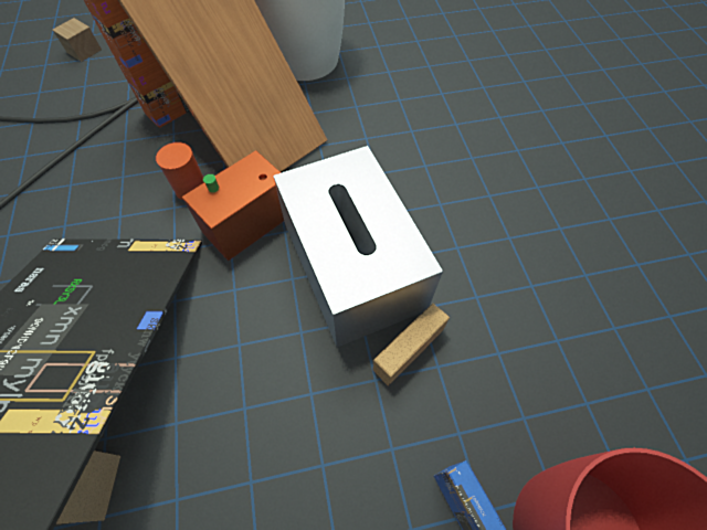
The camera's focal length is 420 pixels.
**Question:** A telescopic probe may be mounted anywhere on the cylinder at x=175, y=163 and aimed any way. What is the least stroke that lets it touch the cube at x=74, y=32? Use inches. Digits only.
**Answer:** 9.2

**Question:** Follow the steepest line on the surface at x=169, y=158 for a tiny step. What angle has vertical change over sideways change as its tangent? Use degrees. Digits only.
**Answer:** 0

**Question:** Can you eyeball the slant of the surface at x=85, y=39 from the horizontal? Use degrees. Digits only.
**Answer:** 90

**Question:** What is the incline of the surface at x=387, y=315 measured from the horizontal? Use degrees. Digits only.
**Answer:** 90

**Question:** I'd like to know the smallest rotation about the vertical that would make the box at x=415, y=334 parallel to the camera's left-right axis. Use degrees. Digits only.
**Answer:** 44

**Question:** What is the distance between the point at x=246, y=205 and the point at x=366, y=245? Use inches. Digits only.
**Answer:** 3.9

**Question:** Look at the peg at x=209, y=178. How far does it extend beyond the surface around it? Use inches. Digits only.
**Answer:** 0.4

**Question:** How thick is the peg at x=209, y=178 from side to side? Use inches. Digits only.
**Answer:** 0.4

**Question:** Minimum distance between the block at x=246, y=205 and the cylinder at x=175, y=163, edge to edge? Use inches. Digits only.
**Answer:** 1.3

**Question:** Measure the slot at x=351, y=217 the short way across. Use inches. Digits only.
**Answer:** 0.6

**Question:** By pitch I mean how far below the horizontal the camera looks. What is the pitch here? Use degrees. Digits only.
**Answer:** 61

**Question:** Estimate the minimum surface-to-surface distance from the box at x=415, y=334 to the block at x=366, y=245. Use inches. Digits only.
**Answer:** 0.2

